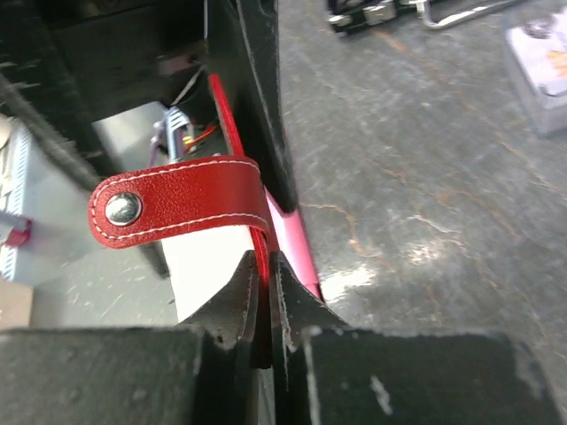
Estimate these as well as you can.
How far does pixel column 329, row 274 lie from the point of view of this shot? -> 14.9 inches
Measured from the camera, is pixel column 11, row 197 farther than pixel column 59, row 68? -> yes
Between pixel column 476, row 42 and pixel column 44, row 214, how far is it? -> 26.3 inches
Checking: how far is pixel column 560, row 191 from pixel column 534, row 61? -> 4.3 inches
